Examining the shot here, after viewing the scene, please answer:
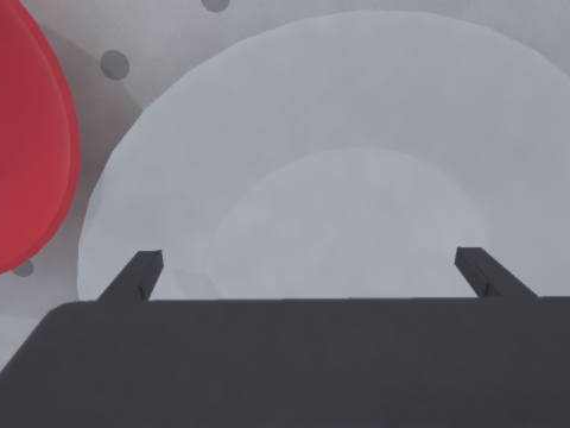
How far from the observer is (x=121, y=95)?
0.149 metres

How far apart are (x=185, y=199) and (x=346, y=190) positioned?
0.058 m

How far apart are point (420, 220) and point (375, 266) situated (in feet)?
0.083

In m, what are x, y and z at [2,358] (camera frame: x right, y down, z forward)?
(-0.125, 0.064, 0.191)

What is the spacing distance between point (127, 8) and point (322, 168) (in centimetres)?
8.3

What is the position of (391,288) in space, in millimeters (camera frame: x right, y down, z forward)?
(44, 30, 180)

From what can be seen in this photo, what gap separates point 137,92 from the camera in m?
0.149

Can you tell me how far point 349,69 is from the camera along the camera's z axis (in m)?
0.135

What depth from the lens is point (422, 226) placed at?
0.169 meters

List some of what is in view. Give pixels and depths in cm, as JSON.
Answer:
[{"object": "plate", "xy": [366, 170], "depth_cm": 15.9}]

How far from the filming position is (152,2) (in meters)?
0.138

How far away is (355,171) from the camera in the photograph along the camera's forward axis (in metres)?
0.159

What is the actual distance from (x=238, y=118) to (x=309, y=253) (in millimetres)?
61

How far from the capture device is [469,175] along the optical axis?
0.524ft

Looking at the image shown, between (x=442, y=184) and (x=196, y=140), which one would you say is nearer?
(x=196, y=140)

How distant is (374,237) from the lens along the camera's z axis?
170 millimetres
